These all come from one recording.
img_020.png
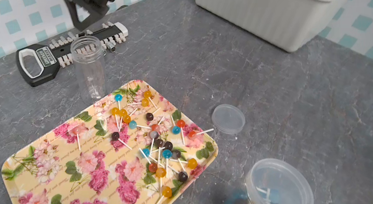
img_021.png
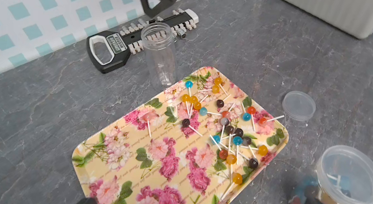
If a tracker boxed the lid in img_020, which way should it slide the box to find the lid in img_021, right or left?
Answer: Right
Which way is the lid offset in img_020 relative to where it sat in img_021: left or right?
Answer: Left
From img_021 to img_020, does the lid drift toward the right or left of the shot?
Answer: Left
